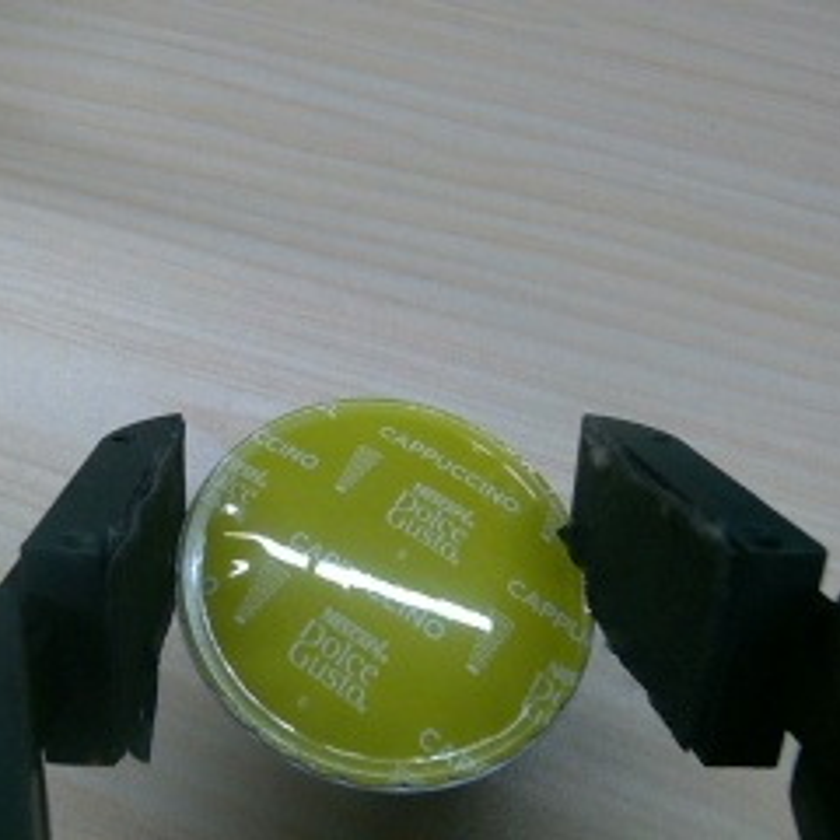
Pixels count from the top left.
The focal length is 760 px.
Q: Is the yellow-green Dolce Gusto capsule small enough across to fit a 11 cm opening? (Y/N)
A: Y
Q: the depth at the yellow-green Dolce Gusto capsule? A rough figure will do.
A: 8 cm.
